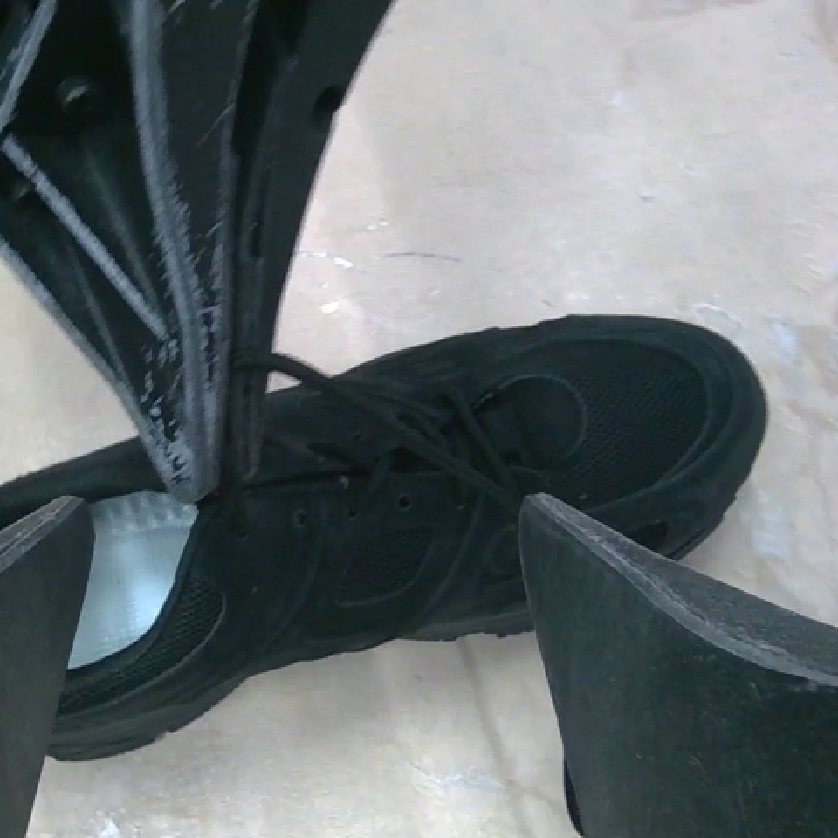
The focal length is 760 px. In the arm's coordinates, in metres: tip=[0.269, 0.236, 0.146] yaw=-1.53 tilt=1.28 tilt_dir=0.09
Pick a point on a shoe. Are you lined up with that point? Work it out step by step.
Shoe: pixel (344, 554)
Where the gripper would land if lowered vertically: (340, 561)
Gap right in the image ≈ 0.001 m
Gap up in the image ≈ 0.002 m
Image right, in the arm's axes = (cos(yaw), sin(yaw)) = (cos(-1.53), sin(-1.53)) = (0.041, -0.999)
Image up, in the arm's axes = (-sin(yaw), cos(yaw)) = (0.999, 0.041)
Move = gap right × image right + gap up × image up = 0.001 × (0.041, -0.999) + 0.002 × (0.999, 0.041) = (0.002, -0.001) m
Goal = tip + move = (0.269, 0.236) + (0.002, -0.001) = (0.271, 0.235) m
Length of the move = √(0.002² + (-0.001)²) = 0.002 m
Lined up (within 0.02 m)? 0.002 < 0.02, so yes
